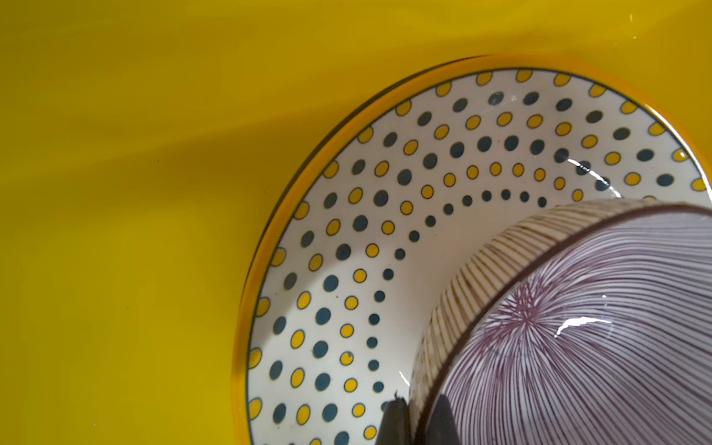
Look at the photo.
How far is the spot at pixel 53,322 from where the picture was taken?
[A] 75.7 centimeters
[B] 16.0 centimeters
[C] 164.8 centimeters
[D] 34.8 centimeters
[B] 16.0 centimeters
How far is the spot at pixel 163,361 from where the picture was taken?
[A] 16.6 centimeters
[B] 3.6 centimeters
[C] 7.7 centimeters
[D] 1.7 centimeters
[A] 16.6 centimeters
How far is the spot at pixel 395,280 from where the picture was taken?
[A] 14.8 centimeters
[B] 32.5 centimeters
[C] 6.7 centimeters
[A] 14.8 centimeters
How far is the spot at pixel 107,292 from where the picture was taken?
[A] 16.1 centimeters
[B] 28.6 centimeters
[A] 16.1 centimeters
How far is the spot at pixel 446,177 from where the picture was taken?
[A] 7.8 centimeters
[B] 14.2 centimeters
[B] 14.2 centimeters
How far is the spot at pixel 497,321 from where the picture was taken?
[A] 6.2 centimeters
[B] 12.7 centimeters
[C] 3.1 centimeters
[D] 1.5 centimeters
[B] 12.7 centimeters
